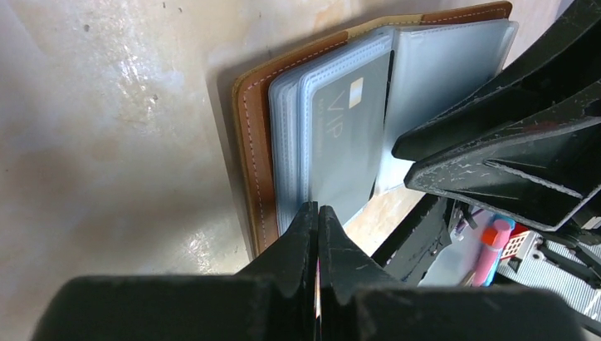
Which is nearer to the camera, would you say: the surface at x=134, y=183 or the surface at x=17, y=143? Use a full sentence.
Of the two, the surface at x=134, y=183 and the surface at x=17, y=143, the one nearest the camera is the surface at x=17, y=143.
How far back from the lens is the surface at x=415, y=103? Use a full sentence.
The surface at x=415, y=103 sits 17.4cm from the camera.
The surface at x=253, y=224 or the surface at x=524, y=170, farther from camera? Use a full sentence.
Measured from the camera, the farther of the surface at x=253, y=224 and the surface at x=524, y=170 is the surface at x=524, y=170.
depth of the surface at x=186, y=69
Use a full sentence.
The photo places the surface at x=186, y=69 at a depth of 9.9cm.
depth of the surface at x=32, y=171
Use a full sentence.
The surface at x=32, y=171 appears at a camera distance of 8.0cm.
distance from the surface at x=17, y=143 to the surface at x=134, y=183? Use a full sentence.
The surface at x=17, y=143 and the surface at x=134, y=183 are 2.9cm apart.
In three-dimensional space, how far apart are the surface at x=524, y=170 and the surface at x=186, y=69? Use a full sentence.
In the real scene, the surface at x=524, y=170 and the surface at x=186, y=69 are separated by 15.0cm, point to point.
